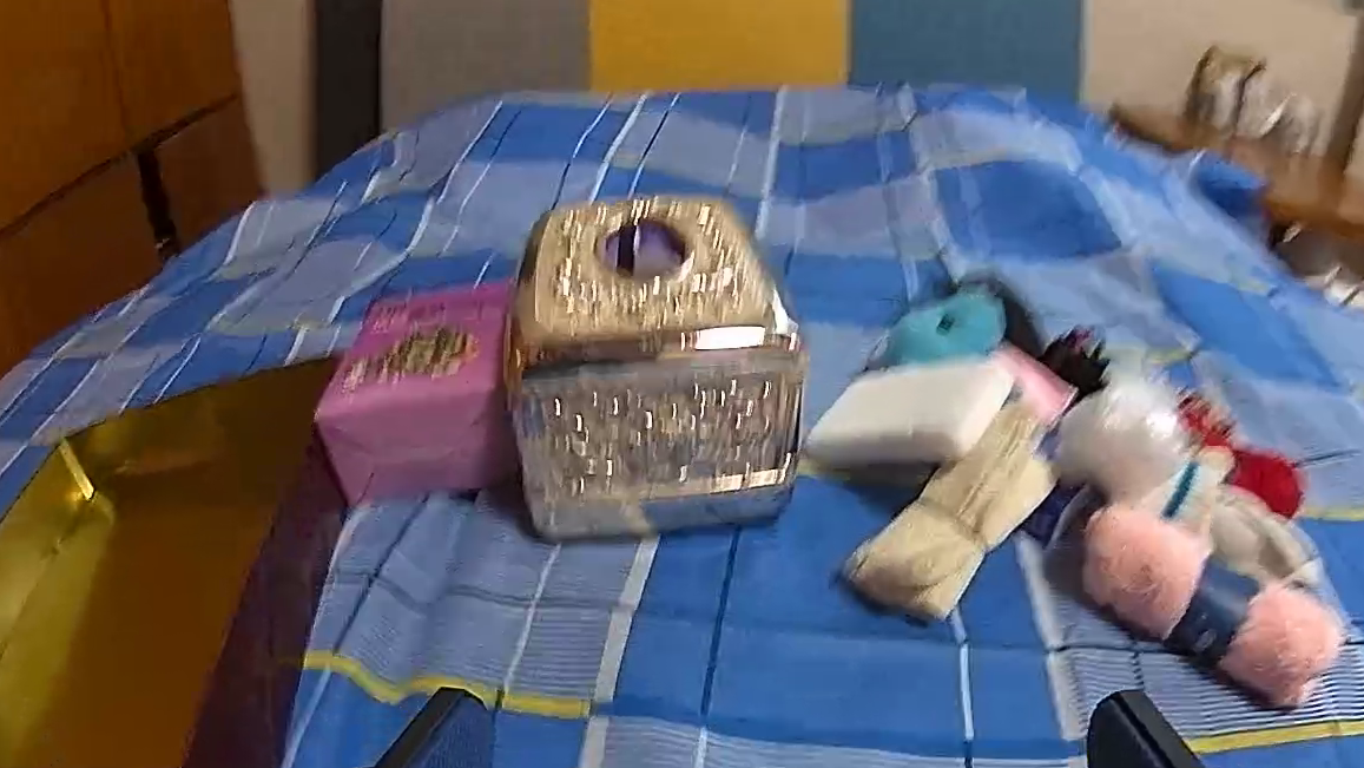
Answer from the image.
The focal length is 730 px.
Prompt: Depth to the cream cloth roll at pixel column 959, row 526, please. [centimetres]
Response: 29.4 cm

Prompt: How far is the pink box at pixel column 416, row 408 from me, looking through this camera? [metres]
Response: 0.308 m

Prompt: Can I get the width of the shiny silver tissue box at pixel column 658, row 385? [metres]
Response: 0.114 m

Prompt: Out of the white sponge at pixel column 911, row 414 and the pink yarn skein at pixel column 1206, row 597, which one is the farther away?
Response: the white sponge

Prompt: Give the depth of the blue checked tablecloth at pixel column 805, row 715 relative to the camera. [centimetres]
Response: 25.3 cm

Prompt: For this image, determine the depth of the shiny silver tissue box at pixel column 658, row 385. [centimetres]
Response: 27.0 cm

